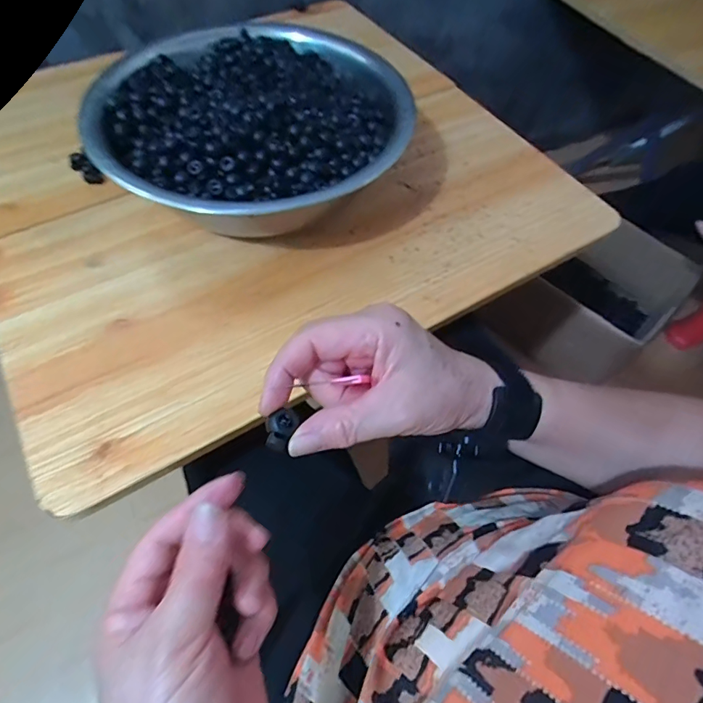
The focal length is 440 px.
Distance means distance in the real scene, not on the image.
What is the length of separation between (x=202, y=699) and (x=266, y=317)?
30.9 centimetres

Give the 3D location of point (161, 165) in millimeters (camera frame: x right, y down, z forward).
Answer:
(-188, -183, 438)

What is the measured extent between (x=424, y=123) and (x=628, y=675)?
612 mm

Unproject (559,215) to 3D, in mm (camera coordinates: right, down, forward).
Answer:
(241, -157, 515)

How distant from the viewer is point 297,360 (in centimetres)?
23.7

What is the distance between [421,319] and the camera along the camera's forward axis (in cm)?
44.8

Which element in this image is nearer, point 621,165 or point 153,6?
point 153,6

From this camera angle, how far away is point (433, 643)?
25.6cm

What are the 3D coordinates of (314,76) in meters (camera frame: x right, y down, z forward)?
(-0.043, -0.316, 0.510)

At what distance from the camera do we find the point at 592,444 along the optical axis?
0.971 ft

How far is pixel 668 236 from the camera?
0.975m

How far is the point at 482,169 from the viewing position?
1.852 ft

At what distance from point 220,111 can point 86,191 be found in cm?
18.4

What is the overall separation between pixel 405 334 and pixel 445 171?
0.387m

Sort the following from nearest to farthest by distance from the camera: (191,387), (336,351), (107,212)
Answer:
(336,351) < (191,387) < (107,212)

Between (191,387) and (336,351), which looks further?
(191,387)

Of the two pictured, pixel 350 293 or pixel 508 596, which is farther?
pixel 350 293

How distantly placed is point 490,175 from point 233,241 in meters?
0.330

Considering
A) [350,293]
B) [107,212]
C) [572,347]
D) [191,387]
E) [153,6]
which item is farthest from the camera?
[572,347]

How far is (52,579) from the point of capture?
82.7 centimetres

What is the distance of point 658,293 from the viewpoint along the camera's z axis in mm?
1027

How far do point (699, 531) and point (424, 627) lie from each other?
15.7 cm

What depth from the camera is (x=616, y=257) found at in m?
1.051
